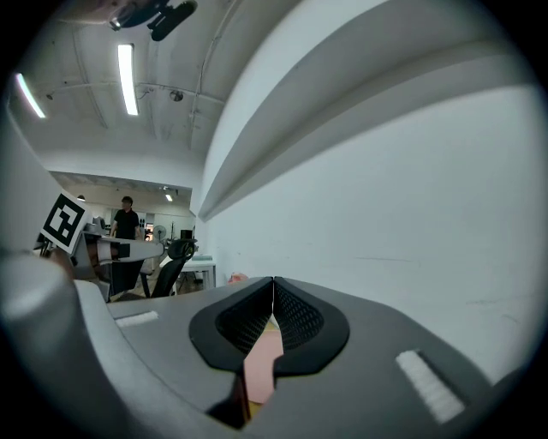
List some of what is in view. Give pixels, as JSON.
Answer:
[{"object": "pink plate", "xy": [262, 364]}]

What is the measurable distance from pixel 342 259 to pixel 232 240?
30.60 inches

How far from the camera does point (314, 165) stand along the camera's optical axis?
34.9 centimetres

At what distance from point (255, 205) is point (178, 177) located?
9.396 feet

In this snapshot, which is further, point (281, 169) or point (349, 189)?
point (281, 169)

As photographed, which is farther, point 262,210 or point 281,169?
point 262,210

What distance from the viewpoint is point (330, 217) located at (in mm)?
297

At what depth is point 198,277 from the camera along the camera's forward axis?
2278 millimetres

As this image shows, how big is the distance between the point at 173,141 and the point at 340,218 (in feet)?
12.424

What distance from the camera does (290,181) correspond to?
42.9cm

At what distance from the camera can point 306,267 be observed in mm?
336

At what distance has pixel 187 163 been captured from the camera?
8.473 ft

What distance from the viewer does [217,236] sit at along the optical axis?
1333mm

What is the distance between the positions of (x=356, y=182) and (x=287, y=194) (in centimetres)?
23.3

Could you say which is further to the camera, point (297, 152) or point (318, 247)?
point (297, 152)

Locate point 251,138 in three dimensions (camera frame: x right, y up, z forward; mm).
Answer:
(-98, 300, 474)

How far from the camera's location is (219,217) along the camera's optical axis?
4.272ft

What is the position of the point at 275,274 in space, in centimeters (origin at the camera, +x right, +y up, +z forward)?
(-0.1, -22.9, 44.4)
